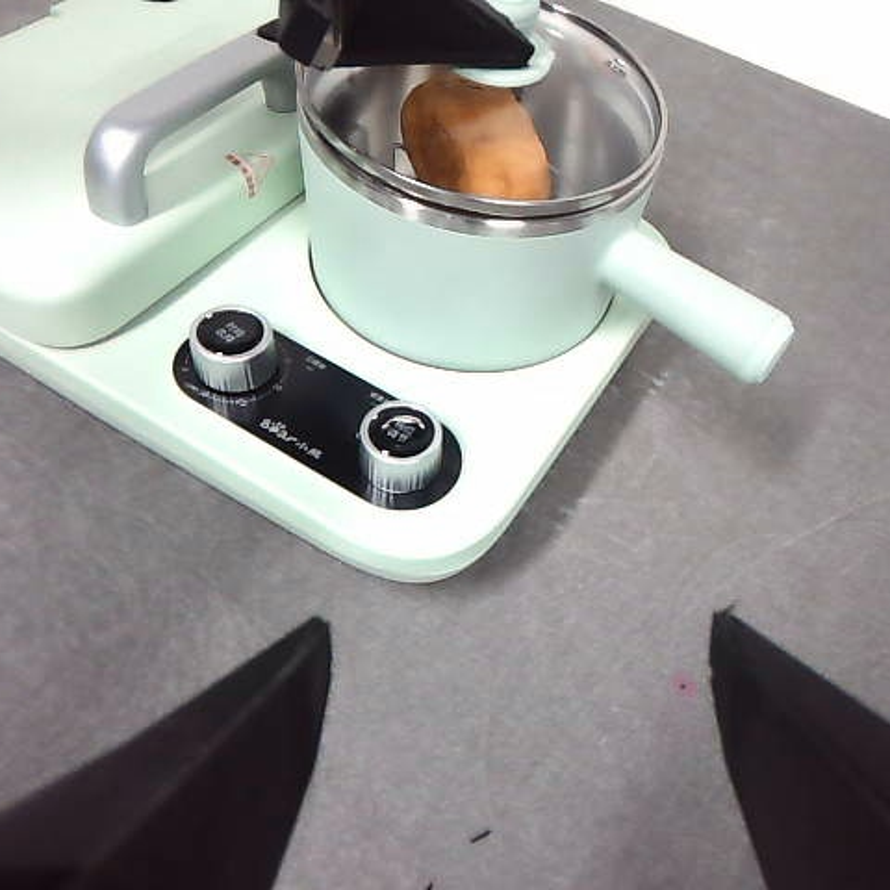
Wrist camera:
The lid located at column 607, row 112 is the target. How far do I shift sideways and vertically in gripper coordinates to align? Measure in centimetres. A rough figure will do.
To line the gripper up with the lid located at column 607, row 112 in its own frame, it should move 4 centimetres to the right and 7 centimetres up.
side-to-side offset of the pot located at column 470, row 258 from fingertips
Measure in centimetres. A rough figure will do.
Looks like 2 centimetres to the left.
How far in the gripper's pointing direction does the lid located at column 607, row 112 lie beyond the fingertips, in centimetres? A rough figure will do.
Estimated 31 centimetres.
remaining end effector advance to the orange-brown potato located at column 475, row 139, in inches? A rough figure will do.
About 11 inches along the axis.
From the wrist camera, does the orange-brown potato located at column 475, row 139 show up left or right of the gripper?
That's left.
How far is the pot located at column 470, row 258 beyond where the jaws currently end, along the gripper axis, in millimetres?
It's 228 millimetres.
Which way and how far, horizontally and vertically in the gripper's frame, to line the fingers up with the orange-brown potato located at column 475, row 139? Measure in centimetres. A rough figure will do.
You'd move 2 centimetres to the left and 6 centimetres up.
